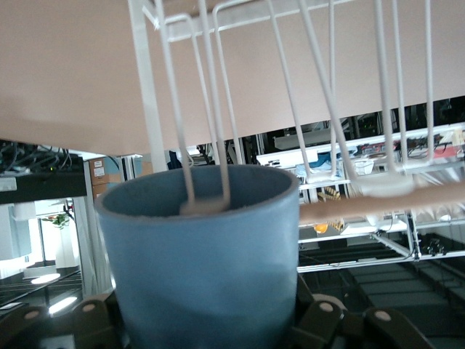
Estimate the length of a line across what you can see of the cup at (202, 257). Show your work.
Physical size ~ 6.7 cm
Endpoints: (108, 257), (297, 257)
Size in pixels = 297 - 108 = 189 px
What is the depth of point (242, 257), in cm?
8.6
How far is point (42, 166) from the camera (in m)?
0.707
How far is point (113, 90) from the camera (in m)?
0.371
